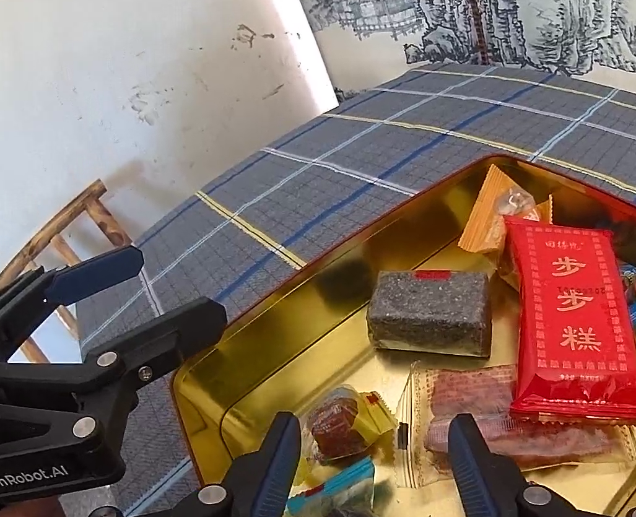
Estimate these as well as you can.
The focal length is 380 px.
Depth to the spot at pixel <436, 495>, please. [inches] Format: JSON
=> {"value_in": 5.2}
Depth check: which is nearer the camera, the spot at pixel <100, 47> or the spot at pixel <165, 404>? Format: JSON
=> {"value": "spot at pixel <165, 404>"}
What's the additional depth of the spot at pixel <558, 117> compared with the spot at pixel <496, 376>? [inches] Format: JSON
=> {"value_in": 8.2}
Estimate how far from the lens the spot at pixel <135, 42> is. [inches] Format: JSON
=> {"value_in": 30.3}
